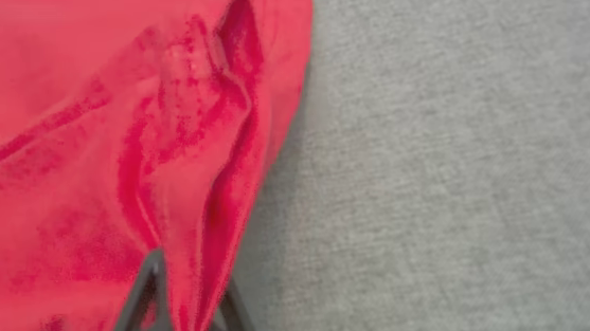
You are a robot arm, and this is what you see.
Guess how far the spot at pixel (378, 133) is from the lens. 15.5 centimeters
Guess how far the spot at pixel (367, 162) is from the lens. 14.9 centimeters
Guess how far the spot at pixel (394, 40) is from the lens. 18.1 centimeters
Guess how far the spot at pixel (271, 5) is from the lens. 19.3 centimeters
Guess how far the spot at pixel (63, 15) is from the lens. 21.7 centimeters
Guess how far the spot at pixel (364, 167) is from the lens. 14.8 centimeters
